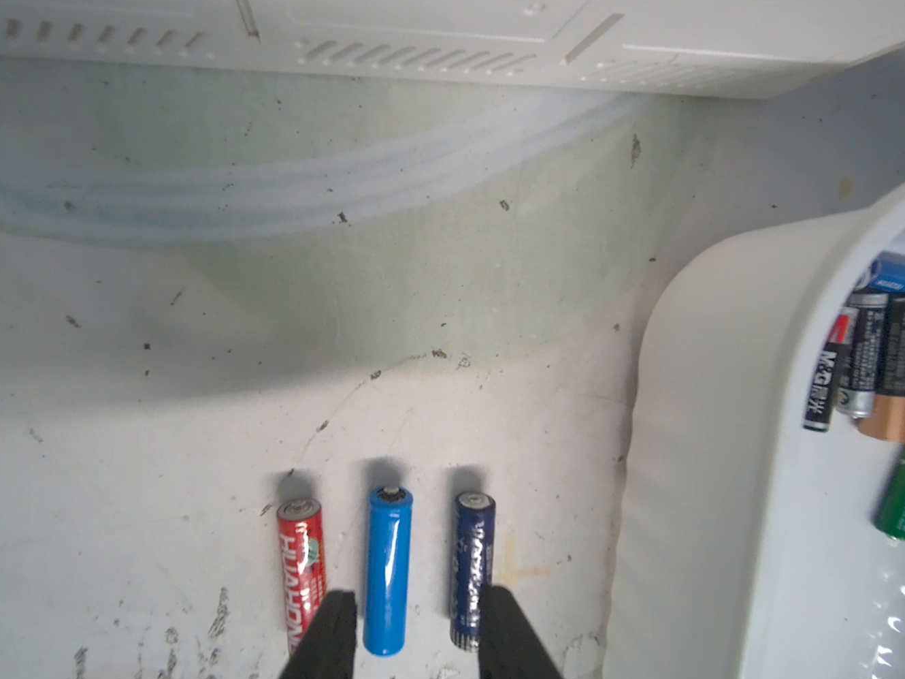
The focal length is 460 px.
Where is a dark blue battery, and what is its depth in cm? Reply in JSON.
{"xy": [473, 540], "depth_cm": 14.6}
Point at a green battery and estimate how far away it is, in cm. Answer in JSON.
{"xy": [900, 512], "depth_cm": 17.7}
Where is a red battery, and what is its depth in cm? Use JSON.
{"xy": [301, 512], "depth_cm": 13.8}
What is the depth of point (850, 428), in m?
0.18
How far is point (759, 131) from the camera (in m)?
0.15
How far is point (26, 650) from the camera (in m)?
0.14
